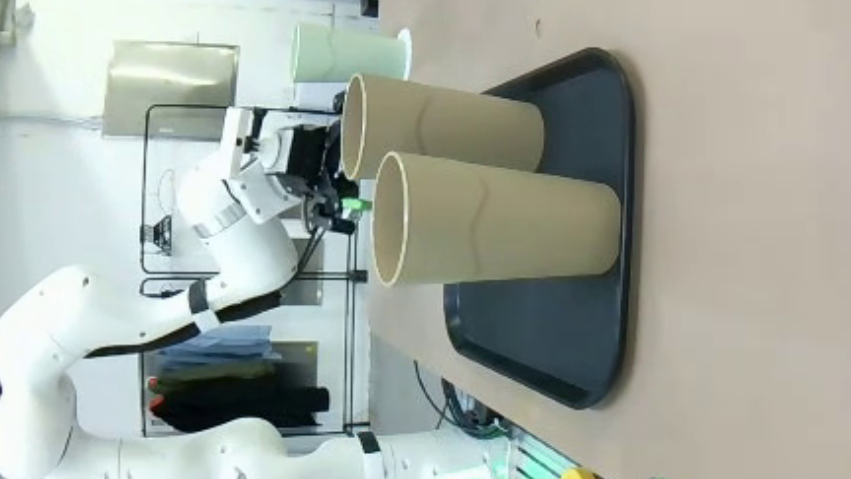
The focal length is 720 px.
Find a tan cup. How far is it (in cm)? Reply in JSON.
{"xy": [392, 115], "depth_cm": 55.3}
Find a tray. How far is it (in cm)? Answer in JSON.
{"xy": [550, 334], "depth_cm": 57.7}
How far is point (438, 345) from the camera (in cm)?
84.6
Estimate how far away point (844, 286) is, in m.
0.30
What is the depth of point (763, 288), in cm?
35.2
